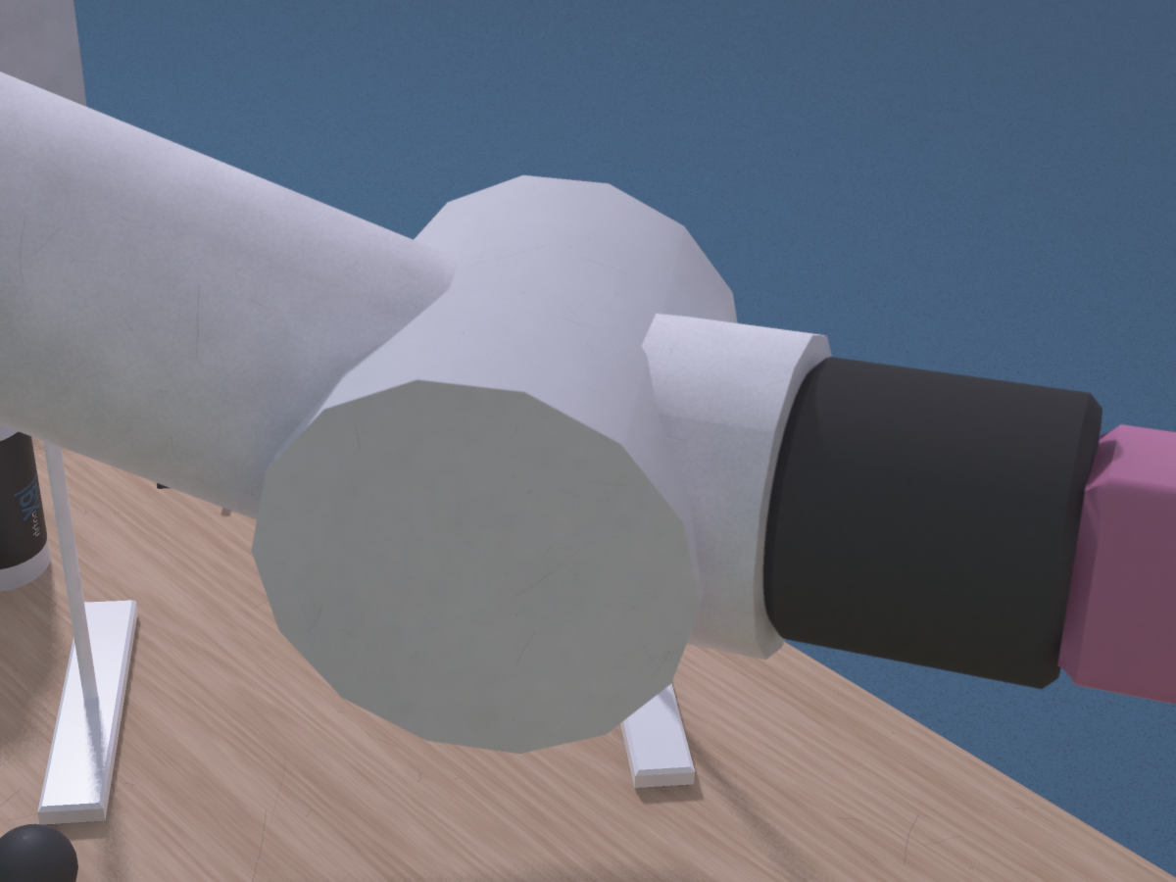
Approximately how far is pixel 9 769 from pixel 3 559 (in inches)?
5.93

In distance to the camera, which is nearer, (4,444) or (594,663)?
(594,663)

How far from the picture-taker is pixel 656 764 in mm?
822

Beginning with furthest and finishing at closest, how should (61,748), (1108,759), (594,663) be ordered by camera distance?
(1108,759) → (61,748) → (594,663)

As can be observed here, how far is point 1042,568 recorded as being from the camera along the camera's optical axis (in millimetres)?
340

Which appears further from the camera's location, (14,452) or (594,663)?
(14,452)

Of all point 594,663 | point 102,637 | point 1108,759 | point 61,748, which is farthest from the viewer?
point 1108,759

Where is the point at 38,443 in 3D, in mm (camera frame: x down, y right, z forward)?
(2, -353, 1066)

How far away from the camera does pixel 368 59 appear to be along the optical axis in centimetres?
350.9

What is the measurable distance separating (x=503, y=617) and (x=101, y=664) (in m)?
0.556

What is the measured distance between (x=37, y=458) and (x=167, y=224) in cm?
73.7

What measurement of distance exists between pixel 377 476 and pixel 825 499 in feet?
0.315

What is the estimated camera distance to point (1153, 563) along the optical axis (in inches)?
13.13

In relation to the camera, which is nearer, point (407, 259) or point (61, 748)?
point (407, 259)

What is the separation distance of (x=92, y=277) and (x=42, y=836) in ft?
1.465

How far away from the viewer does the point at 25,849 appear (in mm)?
721

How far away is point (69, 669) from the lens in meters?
0.864

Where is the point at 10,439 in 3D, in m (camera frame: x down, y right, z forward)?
(-0.001, -0.312, 0.895)

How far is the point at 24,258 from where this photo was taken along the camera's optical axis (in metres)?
0.355

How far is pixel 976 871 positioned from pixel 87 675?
448mm

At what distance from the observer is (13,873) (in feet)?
2.352

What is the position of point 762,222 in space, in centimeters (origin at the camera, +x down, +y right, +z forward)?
(-38.0, 30.5, 289.1)

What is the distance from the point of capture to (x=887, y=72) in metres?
3.581
